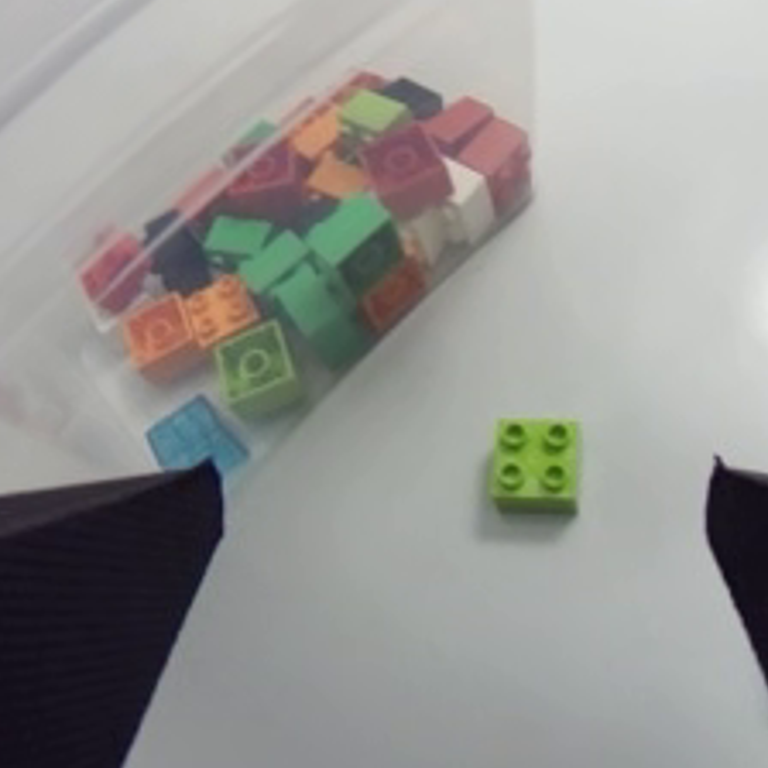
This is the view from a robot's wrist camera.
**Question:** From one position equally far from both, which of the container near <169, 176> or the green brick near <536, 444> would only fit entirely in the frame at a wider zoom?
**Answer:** the container

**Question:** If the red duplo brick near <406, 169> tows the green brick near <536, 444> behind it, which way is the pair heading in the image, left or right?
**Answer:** left

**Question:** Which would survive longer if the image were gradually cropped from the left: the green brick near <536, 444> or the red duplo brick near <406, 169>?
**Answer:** the green brick

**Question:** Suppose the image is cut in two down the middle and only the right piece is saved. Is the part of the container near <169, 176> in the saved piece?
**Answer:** no

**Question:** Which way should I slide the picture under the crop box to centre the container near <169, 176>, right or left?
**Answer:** right

